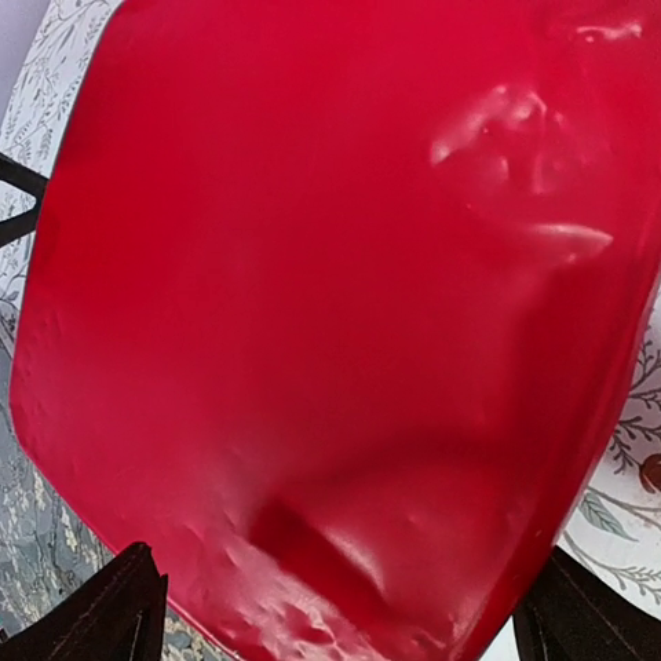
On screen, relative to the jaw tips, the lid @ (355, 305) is higher.
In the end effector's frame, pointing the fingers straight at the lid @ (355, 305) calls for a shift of 0.3 centimetres to the right and 5.5 centimetres up.
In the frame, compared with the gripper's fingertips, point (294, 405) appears higher.
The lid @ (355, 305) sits 5.7 centimetres from the gripper's fingertips.
